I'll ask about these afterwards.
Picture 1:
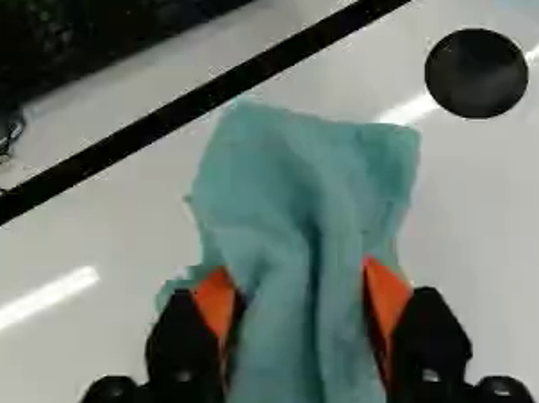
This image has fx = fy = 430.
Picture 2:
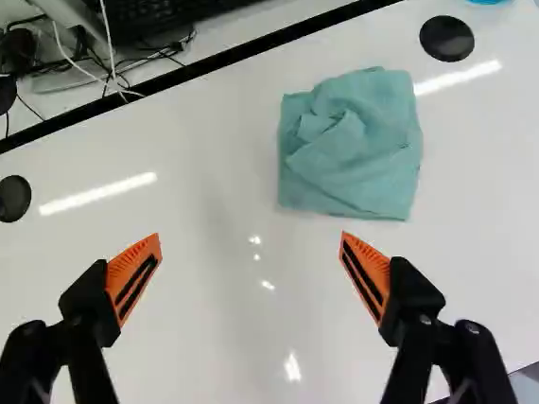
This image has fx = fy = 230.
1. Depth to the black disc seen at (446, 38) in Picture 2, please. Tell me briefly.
Maybe 0.371 meters.
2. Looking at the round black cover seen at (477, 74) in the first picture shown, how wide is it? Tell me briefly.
Probably around 0.090 meters.
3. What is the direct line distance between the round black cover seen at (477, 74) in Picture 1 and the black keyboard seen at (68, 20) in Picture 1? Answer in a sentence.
It's about 0.391 meters.
